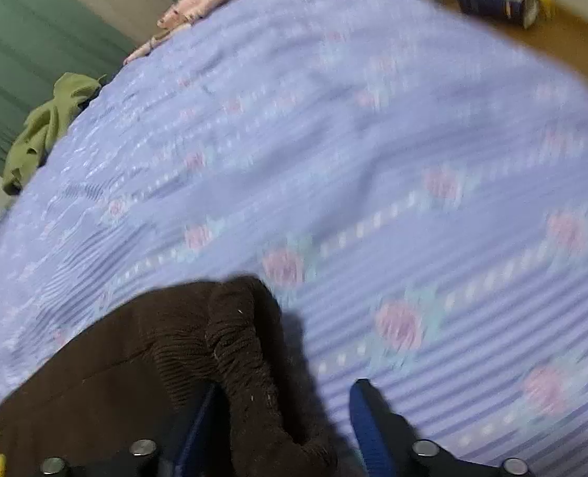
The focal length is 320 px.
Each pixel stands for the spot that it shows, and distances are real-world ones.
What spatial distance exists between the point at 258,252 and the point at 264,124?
0.387 feet

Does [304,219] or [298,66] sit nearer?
[304,219]

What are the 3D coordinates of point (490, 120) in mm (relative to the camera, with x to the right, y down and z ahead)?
(115, -76, 158)

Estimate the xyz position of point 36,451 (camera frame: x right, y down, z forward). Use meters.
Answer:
(-0.214, 0.161, 0.155)

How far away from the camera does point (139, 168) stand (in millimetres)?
294

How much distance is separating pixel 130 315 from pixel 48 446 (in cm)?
15.3

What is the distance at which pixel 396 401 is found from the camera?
104 millimetres

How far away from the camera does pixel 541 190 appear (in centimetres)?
12.4

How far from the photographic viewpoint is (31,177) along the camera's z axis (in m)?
0.782

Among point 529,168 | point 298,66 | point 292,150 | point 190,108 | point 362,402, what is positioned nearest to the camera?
point 362,402

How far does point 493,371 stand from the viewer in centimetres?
9.5

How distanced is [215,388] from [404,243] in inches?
3.88

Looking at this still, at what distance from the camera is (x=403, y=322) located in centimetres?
12.0

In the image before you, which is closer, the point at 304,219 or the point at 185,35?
the point at 304,219

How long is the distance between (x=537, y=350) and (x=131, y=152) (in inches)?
15.44

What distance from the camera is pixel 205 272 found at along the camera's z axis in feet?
0.578

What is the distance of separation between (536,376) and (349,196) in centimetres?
12.1

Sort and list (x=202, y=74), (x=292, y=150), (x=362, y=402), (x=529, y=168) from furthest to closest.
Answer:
(x=202, y=74) > (x=292, y=150) > (x=529, y=168) > (x=362, y=402)

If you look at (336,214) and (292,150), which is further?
(292,150)

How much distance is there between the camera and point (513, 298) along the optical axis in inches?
4.17

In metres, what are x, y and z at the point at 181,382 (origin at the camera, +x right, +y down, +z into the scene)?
(-0.043, 0.053, 0.108)

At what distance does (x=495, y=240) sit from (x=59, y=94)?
125.2cm

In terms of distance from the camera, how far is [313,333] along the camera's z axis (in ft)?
0.436
